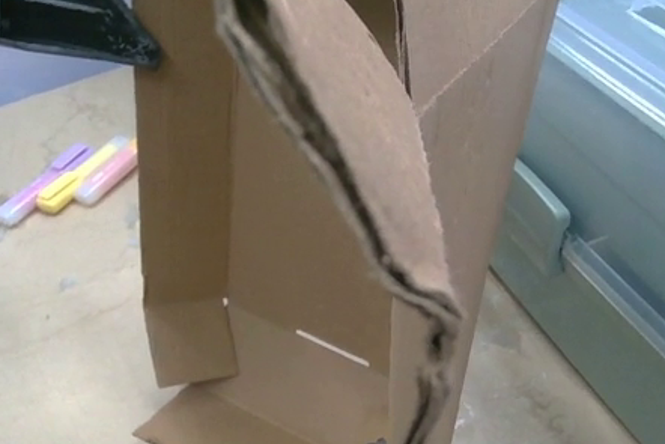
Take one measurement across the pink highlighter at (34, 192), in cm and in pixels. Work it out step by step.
Actual span ≈ 11.3 cm
Edge pixels: (1, 221), (88, 147)
Span in pixels = sqrt((88 - 1)^2 + (221 - 147)^2) = 114 px
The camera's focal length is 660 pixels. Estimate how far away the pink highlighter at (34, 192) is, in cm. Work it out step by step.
Distance = focal length * actual span / span in pixels = 660 * 11.3 / 114 = 65.4 cm
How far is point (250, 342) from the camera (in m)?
0.464
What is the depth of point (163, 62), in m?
0.358
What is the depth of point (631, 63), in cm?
35.6
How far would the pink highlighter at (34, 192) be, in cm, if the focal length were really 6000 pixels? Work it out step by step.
Distance = focal length * actual span / span in pixels = 6000 * 11.3 / 114 = 594.7 cm
